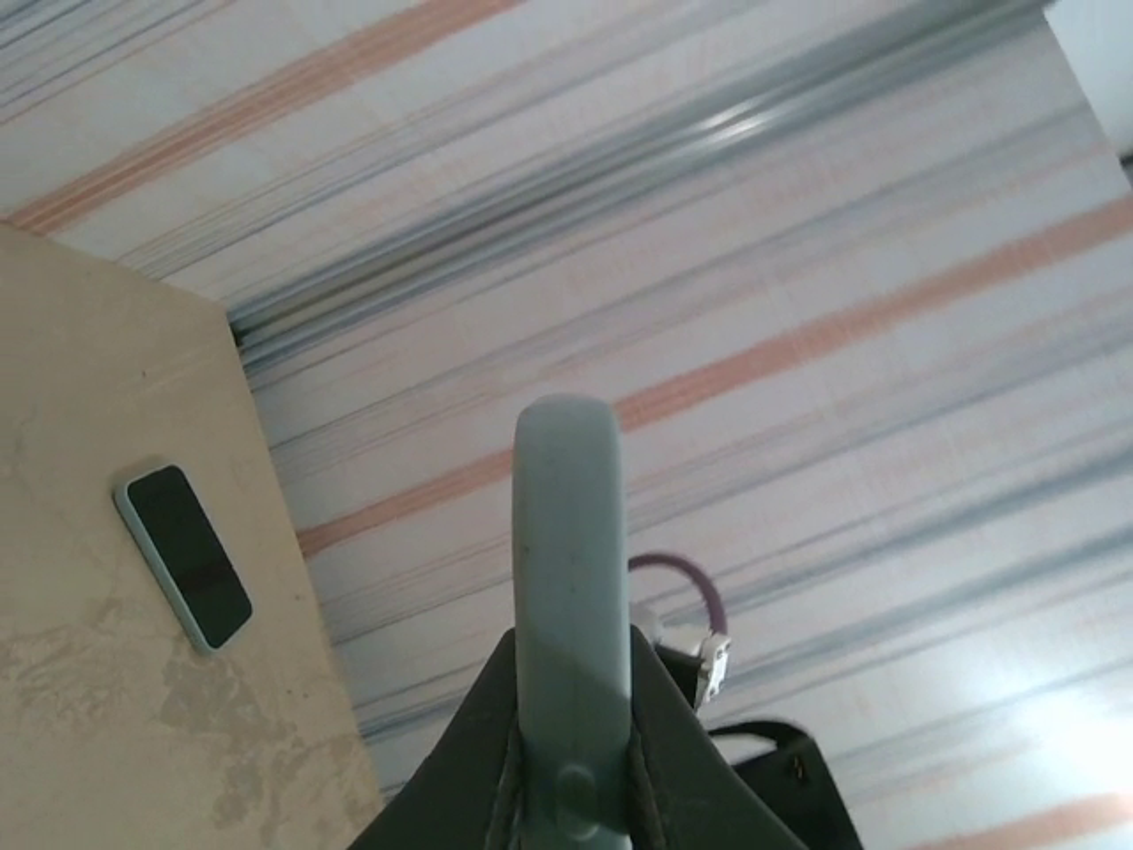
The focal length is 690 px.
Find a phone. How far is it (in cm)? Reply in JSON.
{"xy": [167, 521], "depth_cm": 53.8}
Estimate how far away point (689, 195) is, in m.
0.761
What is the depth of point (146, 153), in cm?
50.0
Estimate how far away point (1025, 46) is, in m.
0.720
